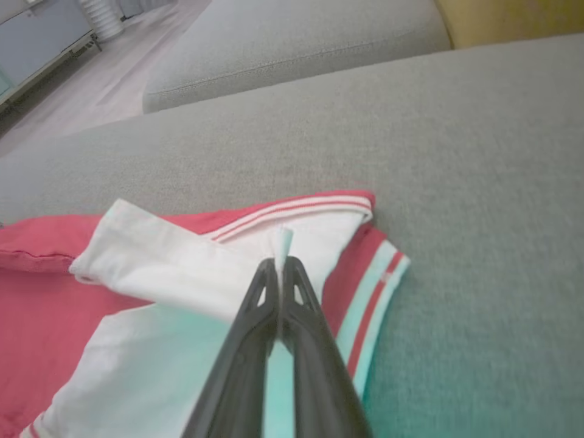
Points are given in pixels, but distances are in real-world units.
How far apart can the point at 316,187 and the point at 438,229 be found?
76 millimetres

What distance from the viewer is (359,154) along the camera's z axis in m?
0.209

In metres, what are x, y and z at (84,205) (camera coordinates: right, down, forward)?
(-0.187, -0.013, 0.259)

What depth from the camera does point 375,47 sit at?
1.529ft

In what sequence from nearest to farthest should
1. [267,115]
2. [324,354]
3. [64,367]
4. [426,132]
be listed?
[324,354], [64,367], [426,132], [267,115]

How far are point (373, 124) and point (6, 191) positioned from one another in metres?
0.426

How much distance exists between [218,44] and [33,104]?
94.72 inches

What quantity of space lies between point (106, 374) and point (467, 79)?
0.311 meters

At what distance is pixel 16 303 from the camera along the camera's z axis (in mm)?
191

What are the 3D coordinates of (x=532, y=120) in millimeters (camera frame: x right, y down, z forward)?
(152, -62, 196)

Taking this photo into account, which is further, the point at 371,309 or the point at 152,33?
the point at 152,33

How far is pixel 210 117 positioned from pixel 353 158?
18.2 centimetres

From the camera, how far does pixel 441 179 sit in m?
0.178

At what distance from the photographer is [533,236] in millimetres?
144

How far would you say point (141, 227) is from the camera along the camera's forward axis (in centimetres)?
15.0

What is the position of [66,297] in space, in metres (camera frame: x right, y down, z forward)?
(-0.149, 0.051, 0.184)

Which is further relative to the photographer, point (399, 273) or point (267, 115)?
point (267, 115)

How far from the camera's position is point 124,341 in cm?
13.0

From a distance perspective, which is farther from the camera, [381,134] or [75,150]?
[75,150]

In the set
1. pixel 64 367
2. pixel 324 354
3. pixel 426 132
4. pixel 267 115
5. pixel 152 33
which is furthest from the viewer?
pixel 152 33

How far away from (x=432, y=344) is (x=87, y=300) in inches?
7.64

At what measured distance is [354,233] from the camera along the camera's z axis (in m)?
0.149

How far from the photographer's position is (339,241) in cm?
14.2
